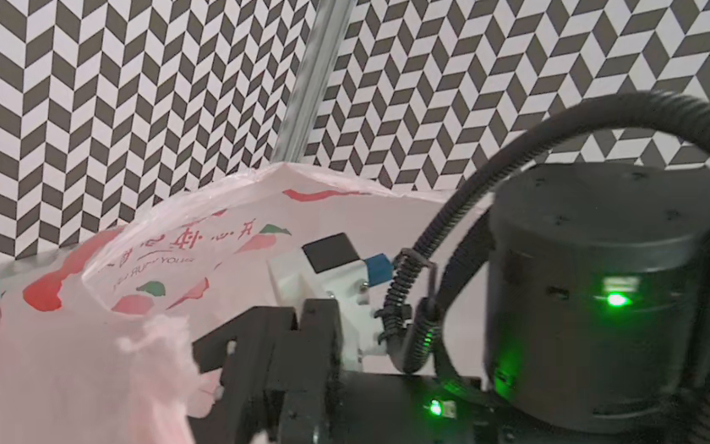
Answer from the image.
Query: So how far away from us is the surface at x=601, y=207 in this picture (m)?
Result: 0.171m
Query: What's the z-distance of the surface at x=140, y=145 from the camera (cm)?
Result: 58.2cm
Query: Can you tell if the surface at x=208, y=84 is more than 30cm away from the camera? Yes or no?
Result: Yes
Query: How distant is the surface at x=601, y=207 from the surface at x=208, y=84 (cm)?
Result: 53.2cm
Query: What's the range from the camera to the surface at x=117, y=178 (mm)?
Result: 572mm
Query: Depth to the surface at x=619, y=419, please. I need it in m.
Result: 0.175m
